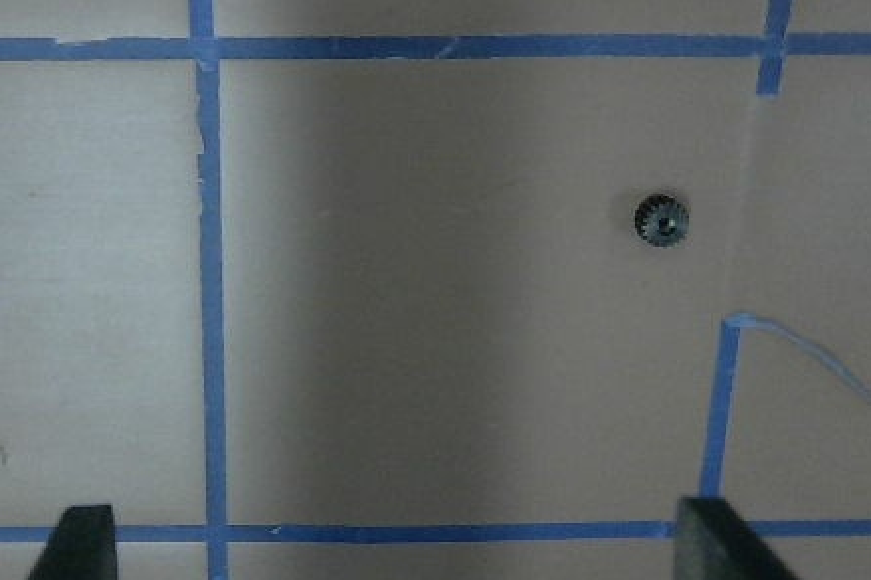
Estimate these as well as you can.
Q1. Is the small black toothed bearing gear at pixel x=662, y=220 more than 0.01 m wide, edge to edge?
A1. Yep

